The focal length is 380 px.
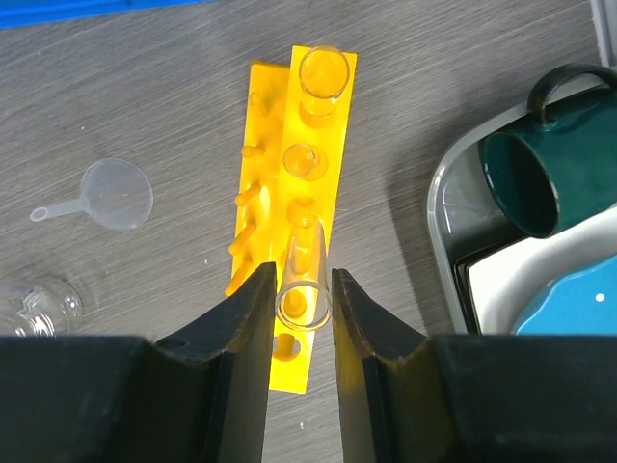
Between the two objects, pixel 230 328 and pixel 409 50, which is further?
pixel 409 50

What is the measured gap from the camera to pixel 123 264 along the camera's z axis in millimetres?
342

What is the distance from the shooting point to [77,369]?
3.2cm

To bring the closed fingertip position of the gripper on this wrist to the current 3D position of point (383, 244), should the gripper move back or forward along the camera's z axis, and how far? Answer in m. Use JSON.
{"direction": "forward", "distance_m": 0.190}

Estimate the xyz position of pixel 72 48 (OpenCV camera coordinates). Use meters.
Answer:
(-0.191, -0.147, 0.301)

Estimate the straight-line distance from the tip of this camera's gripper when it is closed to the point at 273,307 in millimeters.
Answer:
22

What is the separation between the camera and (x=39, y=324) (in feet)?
1.002

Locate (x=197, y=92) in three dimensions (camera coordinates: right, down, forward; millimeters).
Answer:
(-93, -115, 310)

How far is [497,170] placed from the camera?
1.048 feet

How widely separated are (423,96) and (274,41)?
130mm

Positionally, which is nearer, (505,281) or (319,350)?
(505,281)

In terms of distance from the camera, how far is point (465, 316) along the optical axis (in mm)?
299

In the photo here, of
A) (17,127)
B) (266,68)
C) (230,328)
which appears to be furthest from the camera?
(17,127)

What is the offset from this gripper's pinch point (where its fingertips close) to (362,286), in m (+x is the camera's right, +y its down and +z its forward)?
(0.052, 0.033, 0.199)

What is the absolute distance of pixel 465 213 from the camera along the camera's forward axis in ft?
1.092

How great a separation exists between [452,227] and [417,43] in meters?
0.156

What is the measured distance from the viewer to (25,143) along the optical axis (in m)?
0.317

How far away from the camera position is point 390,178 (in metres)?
0.327

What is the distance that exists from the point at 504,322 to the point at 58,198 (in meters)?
0.403

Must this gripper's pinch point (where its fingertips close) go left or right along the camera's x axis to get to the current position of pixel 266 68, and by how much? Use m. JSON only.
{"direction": "left", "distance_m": 0.031}

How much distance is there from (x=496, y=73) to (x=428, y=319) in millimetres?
222

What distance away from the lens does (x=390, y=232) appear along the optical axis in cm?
33.7

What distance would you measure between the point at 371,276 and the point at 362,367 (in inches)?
11.41

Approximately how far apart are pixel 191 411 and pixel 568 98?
302mm

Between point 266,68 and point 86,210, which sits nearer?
point 266,68

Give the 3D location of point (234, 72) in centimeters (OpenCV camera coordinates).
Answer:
(-6.1, -12.9, 30.7)

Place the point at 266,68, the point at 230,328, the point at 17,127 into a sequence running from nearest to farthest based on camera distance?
the point at 230,328, the point at 266,68, the point at 17,127
